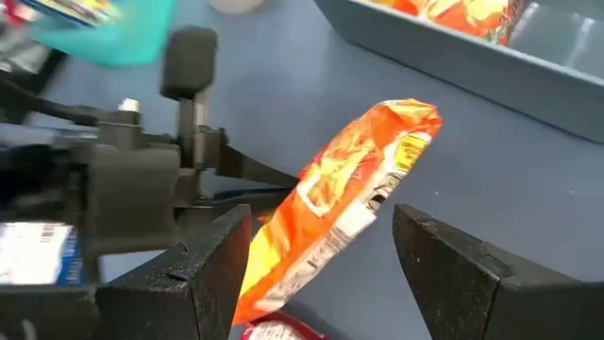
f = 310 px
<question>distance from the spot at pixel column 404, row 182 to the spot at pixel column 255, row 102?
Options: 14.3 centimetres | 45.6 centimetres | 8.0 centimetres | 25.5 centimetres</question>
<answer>14.3 centimetres</answer>
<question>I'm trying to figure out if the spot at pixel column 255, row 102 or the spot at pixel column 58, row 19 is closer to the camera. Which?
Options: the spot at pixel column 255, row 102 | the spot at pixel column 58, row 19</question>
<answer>the spot at pixel column 255, row 102</answer>
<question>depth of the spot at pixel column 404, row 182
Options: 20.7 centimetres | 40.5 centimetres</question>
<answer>20.7 centimetres</answer>
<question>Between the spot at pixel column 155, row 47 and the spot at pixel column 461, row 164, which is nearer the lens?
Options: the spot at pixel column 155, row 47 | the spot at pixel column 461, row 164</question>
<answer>the spot at pixel column 461, row 164</answer>
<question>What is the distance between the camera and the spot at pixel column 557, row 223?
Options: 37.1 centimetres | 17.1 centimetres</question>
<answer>17.1 centimetres</answer>
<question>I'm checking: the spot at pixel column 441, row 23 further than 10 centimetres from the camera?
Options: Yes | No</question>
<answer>Yes</answer>
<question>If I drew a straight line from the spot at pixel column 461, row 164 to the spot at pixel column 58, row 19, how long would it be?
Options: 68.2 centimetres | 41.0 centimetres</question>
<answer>41.0 centimetres</answer>
